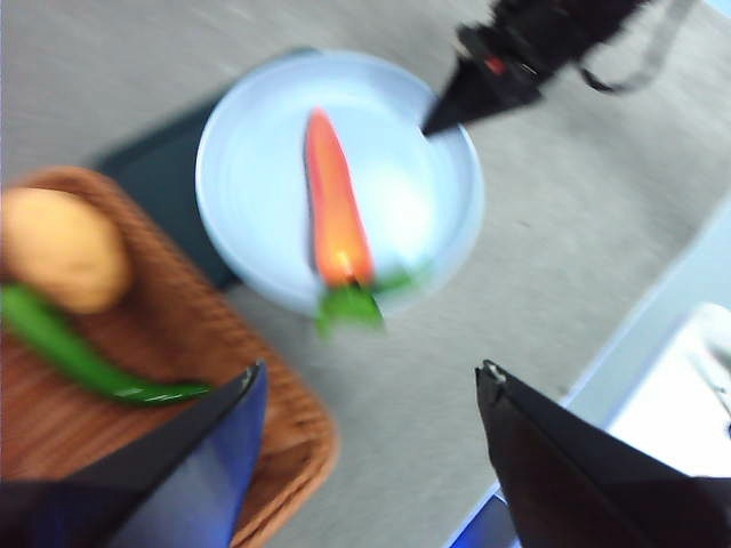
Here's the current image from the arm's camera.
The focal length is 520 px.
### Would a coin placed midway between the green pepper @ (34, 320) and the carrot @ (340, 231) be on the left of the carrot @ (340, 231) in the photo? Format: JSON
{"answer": "yes"}

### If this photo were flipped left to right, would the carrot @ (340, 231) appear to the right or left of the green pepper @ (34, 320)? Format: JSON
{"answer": "left"}

